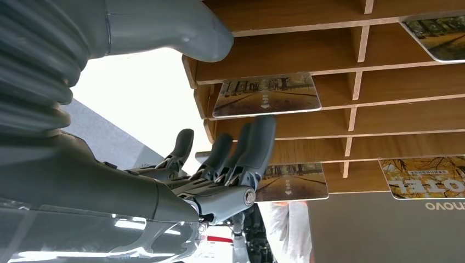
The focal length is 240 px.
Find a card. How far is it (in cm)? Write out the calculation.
Pixel: (250, 97)
Edges: (217, 100), (315, 91)
Size in the image = √((315 - 217)² + (100 - 91)²) = 98 px
Real size ≈ 5.3 cm
Distance from the camera = focal length × real size / size in the image = 240 × 5.3 / 98 = 13.0 cm
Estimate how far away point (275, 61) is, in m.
0.15
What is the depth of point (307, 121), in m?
0.17
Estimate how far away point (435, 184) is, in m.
0.15
